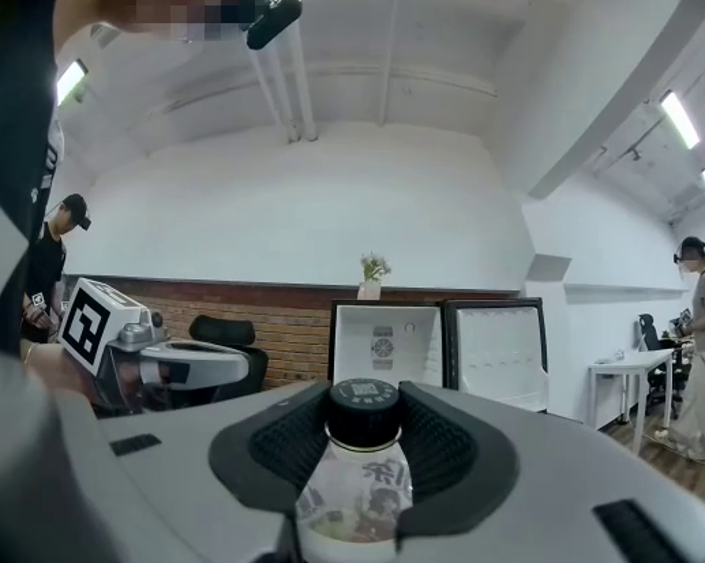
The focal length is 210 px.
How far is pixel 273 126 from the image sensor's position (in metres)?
1.78

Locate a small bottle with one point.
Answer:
(359, 502)

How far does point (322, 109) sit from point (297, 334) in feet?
6.70

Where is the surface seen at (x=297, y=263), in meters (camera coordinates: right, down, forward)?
(-0.361, -0.117, 1.340)

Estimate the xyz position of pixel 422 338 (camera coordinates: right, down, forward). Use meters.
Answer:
(0.314, 0.263, 0.884)

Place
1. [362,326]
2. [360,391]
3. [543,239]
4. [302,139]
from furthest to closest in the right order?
[302,139]
[543,239]
[362,326]
[360,391]

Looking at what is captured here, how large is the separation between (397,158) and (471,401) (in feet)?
6.25

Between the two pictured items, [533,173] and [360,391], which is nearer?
[360,391]

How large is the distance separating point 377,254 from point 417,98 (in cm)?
171.3

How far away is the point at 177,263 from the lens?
4.529 feet

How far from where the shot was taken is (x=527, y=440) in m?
0.04

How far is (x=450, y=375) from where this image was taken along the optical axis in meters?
0.61

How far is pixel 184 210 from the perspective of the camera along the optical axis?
4.988 ft

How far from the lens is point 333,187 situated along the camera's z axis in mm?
1503

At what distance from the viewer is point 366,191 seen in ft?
4.87

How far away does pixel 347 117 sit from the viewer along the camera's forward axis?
5.668 feet

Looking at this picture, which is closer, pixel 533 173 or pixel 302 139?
pixel 533 173

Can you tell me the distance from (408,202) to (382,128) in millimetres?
943
